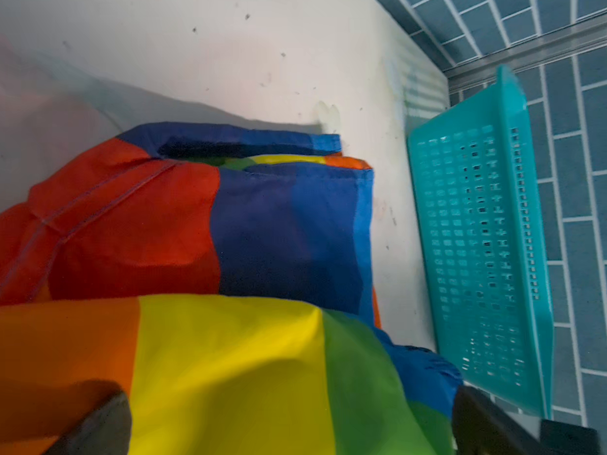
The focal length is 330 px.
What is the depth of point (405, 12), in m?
0.427
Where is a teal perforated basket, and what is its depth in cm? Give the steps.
Location: (471, 149)
Edge pixels: (465, 100), (500, 397)
Apparent size = √((500 - 465)² + (397 - 100)²) = 299 px
True size ≈ 29.7 cm
Depth = focal length × true size / apparent size = 330 × 29.7 / 299 = 32.8 cm
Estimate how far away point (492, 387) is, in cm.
36.2
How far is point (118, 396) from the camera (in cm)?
8.9
